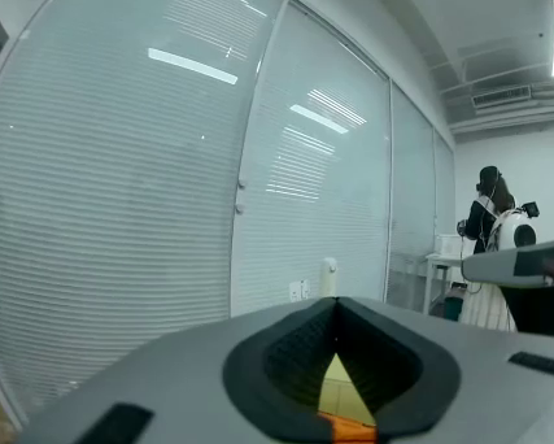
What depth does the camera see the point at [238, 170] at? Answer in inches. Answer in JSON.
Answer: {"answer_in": 28.0}
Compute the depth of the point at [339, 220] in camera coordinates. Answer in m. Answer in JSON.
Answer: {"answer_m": 0.966}
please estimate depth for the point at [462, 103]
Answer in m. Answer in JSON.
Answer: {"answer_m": 1.718}
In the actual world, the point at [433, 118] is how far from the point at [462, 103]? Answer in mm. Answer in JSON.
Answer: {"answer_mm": 1049}
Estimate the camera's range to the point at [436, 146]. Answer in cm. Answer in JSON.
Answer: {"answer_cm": 164.7}
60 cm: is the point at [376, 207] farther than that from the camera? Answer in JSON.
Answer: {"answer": true}
